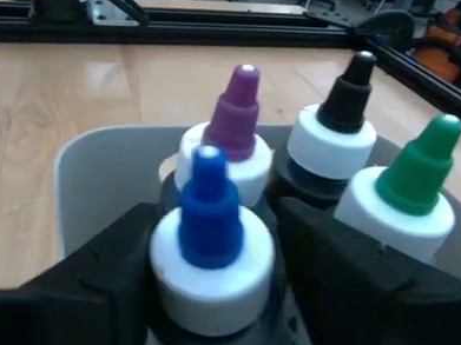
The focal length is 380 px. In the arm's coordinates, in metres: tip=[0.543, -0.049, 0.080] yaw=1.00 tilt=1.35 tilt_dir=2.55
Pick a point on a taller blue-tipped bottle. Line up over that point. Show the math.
Taller blue-tipped bottle: pixel (211, 240)
Where the gripper would land: (220, 212)
Gap right in the picture ≈ -0.007 m
Gap up in the picture ≈ -0.027 m
Picture right, in the arm's axes = (cos(yaw), sin(yaw)) = (cos(1.00), sin(1.00)) = (0.540, 0.841)
Picture up, in the arm's axes = (-sin(yaw), cos(yaw)) = (-0.841, 0.540)
Move = gap right · picture right + gap up · picture up = -0.007 · (0.540, 0.841) + (-0.027) · (-0.841, 0.540) = (0.019, -0.020) m
Goal = tip + move = (0.543, -0.049) + (0.019, -0.020) = (0.562, -0.069) m
Length of the move = √(0.019² + (-0.020)²) = 0.028 m
Lined up before moving (within 0.02 m)? 0.028 ≥ 0.02, so no
